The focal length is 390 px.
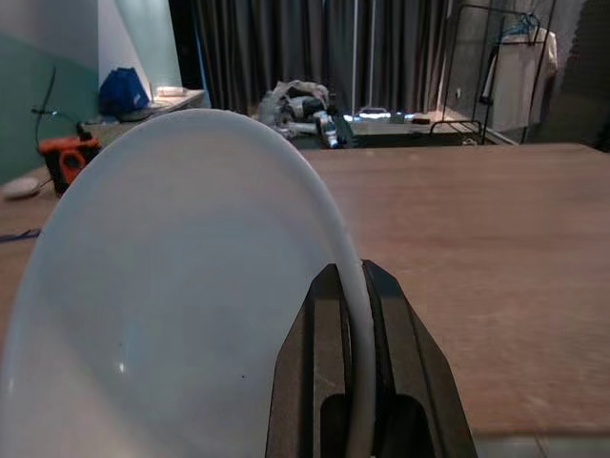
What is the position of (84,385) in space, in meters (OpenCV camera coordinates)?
(-0.079, 0.058, 0.138)

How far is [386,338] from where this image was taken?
0.074m

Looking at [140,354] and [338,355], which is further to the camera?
[140,354]

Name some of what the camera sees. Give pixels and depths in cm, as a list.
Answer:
- translucent white plastic bowl (182, 296): 14.1 cm

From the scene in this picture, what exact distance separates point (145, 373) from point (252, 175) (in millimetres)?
83

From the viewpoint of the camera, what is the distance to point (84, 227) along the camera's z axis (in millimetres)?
142

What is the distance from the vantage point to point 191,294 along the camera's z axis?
0.140 metres

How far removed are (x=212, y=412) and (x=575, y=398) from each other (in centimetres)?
25.9

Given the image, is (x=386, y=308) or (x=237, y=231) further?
(x=237, y=231)

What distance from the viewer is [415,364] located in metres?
0.070

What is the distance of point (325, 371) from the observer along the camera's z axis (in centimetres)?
6.8

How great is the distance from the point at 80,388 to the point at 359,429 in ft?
0.368

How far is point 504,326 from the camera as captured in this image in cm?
31.7

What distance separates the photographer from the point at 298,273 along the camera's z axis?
0.397ft

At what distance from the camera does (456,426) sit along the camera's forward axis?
0.063 metres

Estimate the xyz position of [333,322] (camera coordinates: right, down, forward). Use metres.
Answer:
(0.005, 0.019, 0.076)

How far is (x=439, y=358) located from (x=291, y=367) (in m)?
0.028
